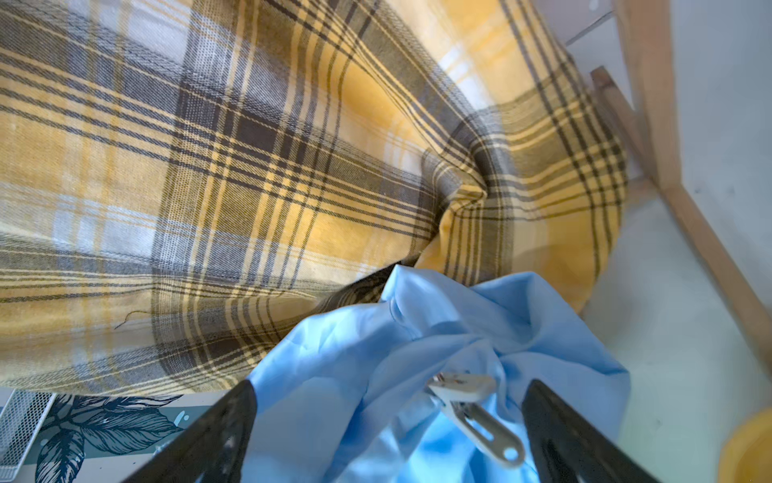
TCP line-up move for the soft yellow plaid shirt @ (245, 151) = left 9.9cm and up 5.5cm
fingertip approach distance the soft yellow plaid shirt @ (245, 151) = 12.6cm
